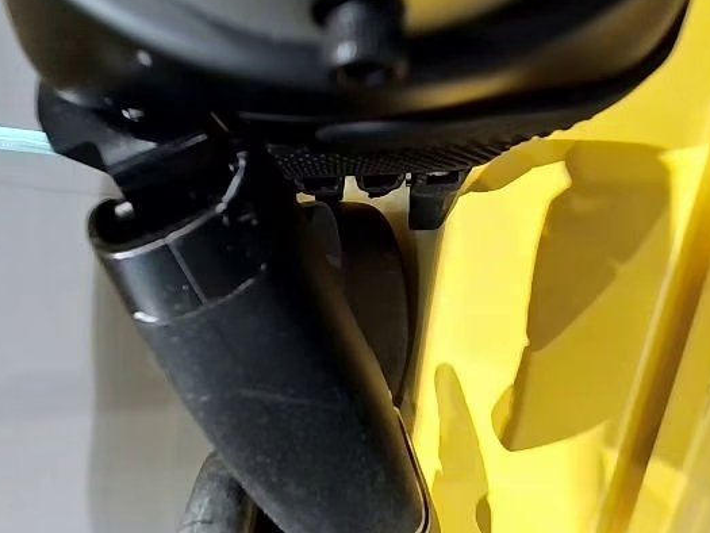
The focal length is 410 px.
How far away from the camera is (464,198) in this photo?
6.44 inches

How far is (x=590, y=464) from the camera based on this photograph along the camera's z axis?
12.0 cm

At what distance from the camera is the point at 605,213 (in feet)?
0.383

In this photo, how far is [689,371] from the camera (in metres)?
0.106

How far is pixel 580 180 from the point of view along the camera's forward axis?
0.402 feet

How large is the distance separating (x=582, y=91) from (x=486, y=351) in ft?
0.371

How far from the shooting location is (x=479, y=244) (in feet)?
0.516

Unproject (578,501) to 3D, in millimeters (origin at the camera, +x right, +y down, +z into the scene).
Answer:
(68, 71, 123)

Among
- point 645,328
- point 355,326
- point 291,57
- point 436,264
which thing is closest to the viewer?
point 291,57

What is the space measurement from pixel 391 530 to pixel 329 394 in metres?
0.035

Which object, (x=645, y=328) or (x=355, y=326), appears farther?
(x=645, y=328)

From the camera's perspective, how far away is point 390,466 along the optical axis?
0.074 m

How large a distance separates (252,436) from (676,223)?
10.9 centimetres

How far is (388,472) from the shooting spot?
7.4cm

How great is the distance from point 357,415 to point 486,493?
11.3cm

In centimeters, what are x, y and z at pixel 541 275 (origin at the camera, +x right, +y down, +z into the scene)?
(6.0, 0.3, 13.3)

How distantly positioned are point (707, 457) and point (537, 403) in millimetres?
42

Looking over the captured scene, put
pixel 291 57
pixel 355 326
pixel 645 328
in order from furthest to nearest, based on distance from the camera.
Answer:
pixel 645 328 → pixel 355 326 → pixel 291 57

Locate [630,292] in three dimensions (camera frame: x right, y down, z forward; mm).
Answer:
(73, 7, 111)

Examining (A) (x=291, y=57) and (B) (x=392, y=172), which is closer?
(A) (x=291, y=57)

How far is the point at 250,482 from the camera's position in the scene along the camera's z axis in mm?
68

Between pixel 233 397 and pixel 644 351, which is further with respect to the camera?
pixel 644 351

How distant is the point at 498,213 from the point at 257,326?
4.49 inches
